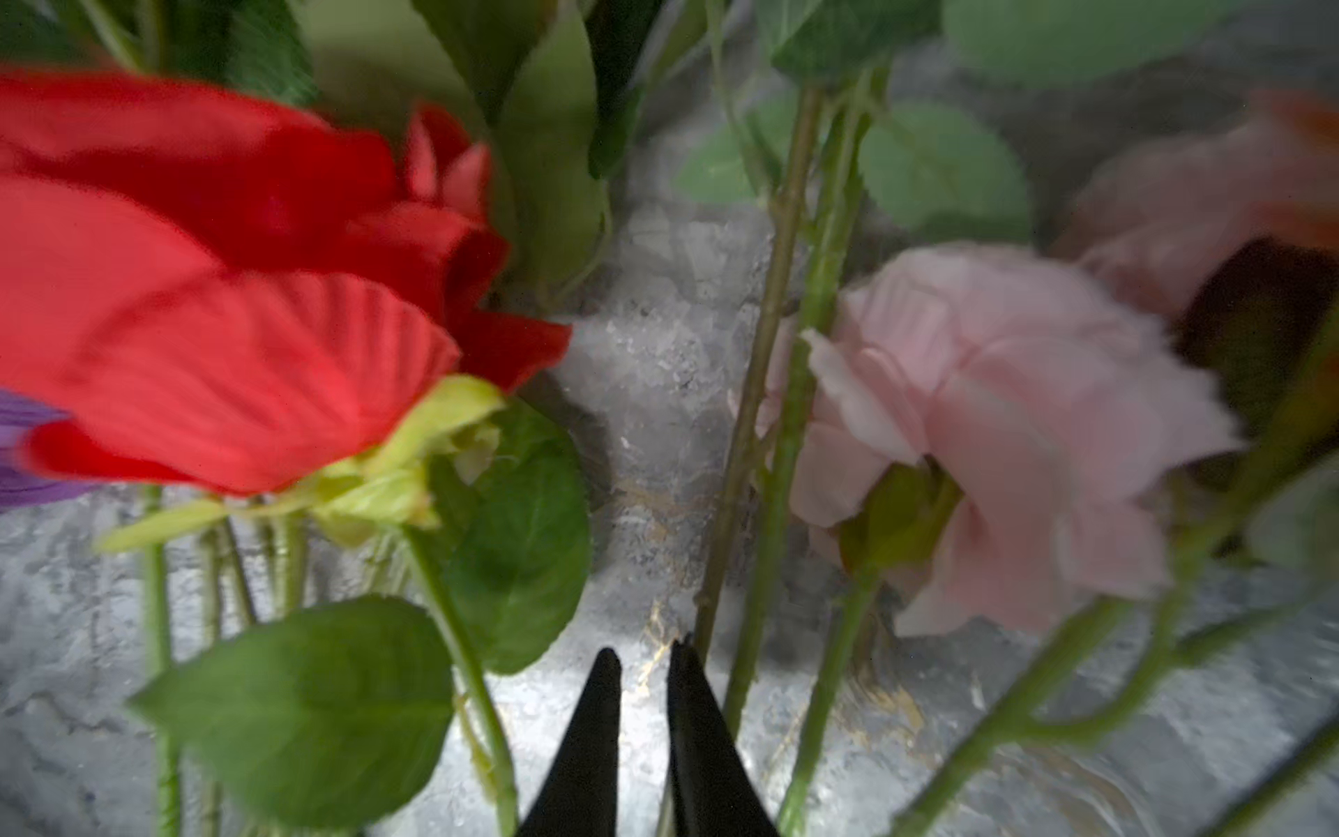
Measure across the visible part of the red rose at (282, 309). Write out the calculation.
Actual span: about 5.0 cm
Edge pixels: (278, 489), (287, 108)
Span in pixels = sqrt((287 - 278)^2 + (489 - 108)^2) = 381 px
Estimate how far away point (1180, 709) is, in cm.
10.2
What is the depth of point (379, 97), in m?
0.077
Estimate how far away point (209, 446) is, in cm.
6.4
